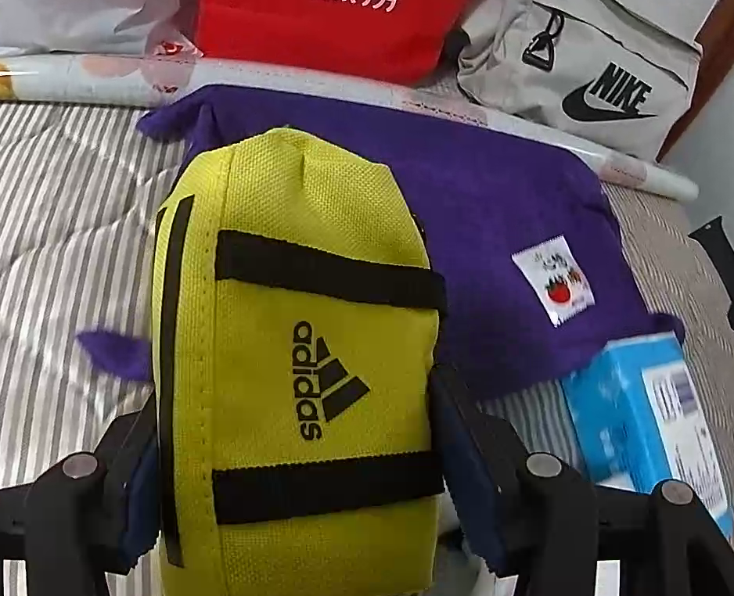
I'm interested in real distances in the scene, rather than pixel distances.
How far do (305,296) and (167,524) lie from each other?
55 millimetres

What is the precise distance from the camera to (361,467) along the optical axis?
0.096 meters

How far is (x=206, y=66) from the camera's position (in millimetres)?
302

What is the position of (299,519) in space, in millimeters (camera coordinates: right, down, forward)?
(-12, 44, 87)

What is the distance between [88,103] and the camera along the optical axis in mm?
294

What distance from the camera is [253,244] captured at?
95 mm

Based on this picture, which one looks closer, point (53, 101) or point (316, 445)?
point (316, 445)

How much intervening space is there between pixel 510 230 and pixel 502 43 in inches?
7.66

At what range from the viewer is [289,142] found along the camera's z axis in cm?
10.7

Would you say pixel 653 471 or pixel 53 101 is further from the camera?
pixel 53 101

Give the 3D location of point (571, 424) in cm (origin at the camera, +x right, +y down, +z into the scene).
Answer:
(14.1, 8.8, 30.2)

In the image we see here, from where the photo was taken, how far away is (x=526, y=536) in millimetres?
69

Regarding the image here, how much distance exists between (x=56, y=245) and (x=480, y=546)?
26.6 centimetres

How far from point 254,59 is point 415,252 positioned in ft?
1.109

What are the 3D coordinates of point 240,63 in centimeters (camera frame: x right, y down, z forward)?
(-9.2, -17.4, 31.8)

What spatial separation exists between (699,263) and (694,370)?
0.604 feet

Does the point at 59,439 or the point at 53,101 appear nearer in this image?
the point at 59,439

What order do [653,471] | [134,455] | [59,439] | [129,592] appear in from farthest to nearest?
[653,471]
[59,439]
[129,592]
[134,455]

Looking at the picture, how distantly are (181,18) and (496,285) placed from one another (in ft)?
1.106

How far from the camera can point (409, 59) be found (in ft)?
1.326

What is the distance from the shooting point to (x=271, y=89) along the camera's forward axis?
312 millimetres

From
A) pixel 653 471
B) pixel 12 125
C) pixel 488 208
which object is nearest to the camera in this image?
pixel 653 471

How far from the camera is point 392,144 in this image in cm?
35.4
